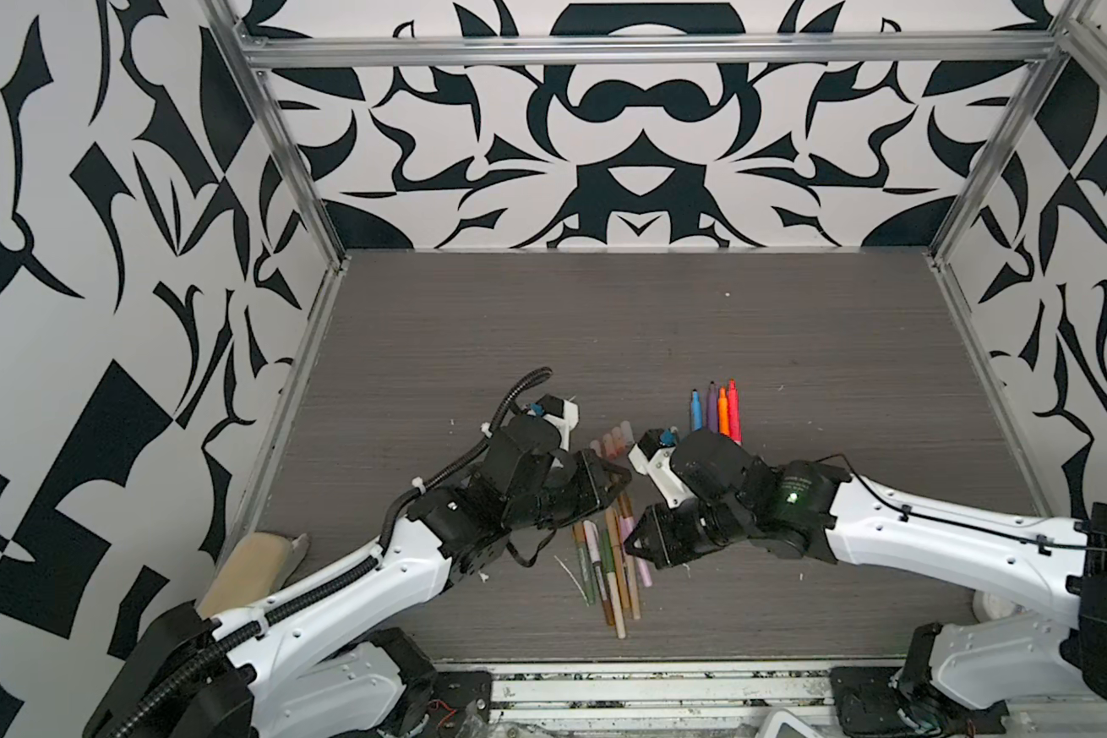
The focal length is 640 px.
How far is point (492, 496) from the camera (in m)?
0.620
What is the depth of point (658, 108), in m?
1.051
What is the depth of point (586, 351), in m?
1.089
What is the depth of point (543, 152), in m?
1.117
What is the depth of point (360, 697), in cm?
59.1
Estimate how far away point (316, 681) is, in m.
0.555
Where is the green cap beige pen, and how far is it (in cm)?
(604, 544), 86.4 cm
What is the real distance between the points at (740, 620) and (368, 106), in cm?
94.4
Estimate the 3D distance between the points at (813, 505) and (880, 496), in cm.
5.6
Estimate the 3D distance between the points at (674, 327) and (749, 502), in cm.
54.2
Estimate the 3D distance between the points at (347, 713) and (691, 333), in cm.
72.4
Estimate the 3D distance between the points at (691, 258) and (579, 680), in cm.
75.9
